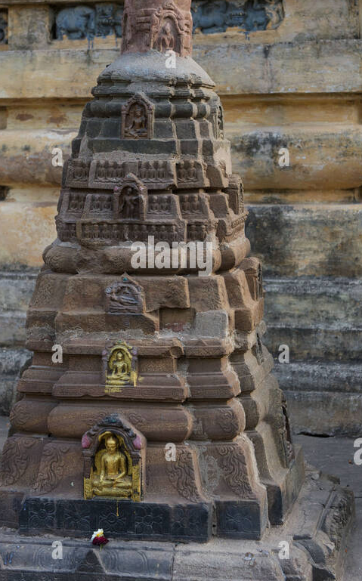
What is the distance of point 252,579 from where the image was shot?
6412 millimetres

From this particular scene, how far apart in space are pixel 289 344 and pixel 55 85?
334 centimetres

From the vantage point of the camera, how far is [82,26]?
11.2m

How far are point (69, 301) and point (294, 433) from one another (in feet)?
12.1

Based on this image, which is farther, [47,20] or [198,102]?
[47,20]

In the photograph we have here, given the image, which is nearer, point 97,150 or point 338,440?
point 97,150

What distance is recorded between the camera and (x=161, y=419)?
6.82 metres

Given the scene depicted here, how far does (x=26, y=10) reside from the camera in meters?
11.3

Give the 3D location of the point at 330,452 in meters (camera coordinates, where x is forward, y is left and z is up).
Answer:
(9.64, -1.23, -1.33)

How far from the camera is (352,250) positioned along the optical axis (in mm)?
10278

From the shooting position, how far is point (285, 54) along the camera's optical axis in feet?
34.0

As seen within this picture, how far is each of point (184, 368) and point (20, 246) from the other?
4.53 m

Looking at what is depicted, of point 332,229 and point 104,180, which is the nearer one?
point 104,180

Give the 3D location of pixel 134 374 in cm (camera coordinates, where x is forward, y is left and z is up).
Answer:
(682, 27, -49)

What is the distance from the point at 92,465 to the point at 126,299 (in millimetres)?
986

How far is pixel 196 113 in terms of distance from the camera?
7182mm

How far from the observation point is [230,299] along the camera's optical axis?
23.9 feet

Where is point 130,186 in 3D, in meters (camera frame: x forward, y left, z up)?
(6.92, 0.30, 0.62)

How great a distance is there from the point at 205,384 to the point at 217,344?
0.80 ft

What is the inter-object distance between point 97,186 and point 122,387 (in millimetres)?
1209

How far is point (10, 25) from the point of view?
11.5m
